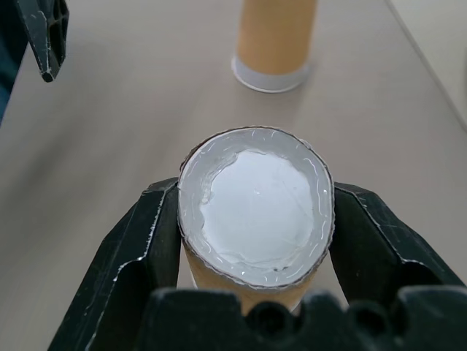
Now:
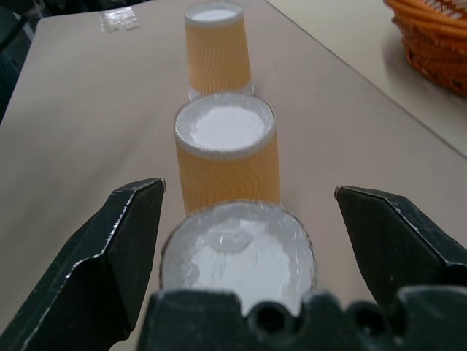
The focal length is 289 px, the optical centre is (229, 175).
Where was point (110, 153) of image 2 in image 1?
[119, 122]
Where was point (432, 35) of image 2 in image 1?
out of view
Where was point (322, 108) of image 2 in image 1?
[386, 115]
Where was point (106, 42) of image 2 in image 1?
out of view
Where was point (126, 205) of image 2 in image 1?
on the gripper
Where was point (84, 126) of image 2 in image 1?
[94, 76]
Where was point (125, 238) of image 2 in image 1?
on the gripper
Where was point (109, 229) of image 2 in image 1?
on the gripper
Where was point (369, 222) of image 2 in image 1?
on the gripper
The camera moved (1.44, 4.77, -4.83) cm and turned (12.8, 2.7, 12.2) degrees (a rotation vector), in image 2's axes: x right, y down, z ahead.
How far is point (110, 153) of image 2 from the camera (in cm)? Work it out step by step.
In image 1: (119, 122)
Lens distortion: small
With the camera's turn undone = (119, 122) rotated by (-12.8, -2.7, -12.2) degrees = (102, 212)
Parallax in y = 212 - 153 = 59 px
Pixels from centre = 212 - 175 = 37 px
Depth = (focal length * move down - pixels from centre * move ahead) / parallax = (289 * 4.77 - 37 * (-4.83)) / 59 = (1378.53 - (-178.71)) / 59 = 1557.24 / 59 = 26.4 cm
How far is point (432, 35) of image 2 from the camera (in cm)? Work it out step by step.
In image 1: out of view, so can't triangulate
Depth by eye ~ 24.1 cm
